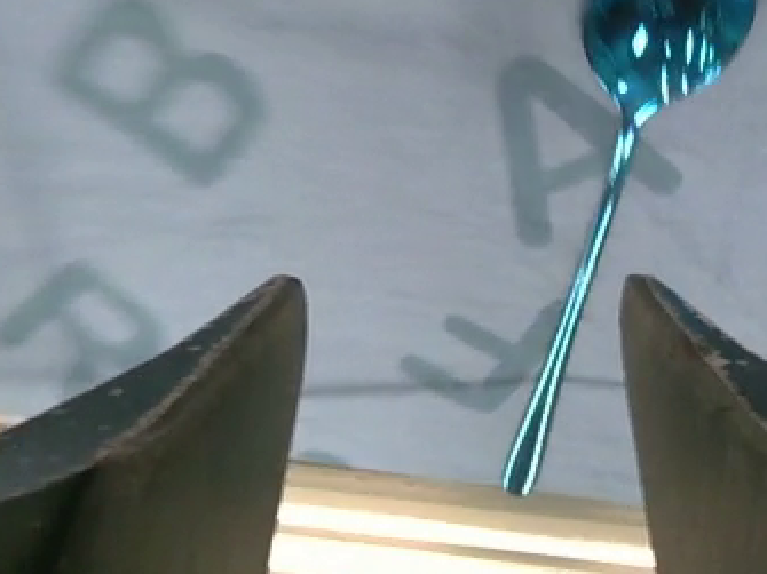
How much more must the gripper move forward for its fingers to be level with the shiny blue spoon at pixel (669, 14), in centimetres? About 7.7 cm.
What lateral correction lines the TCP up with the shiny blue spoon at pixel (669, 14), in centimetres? 4.6 cm to the right, approximately.
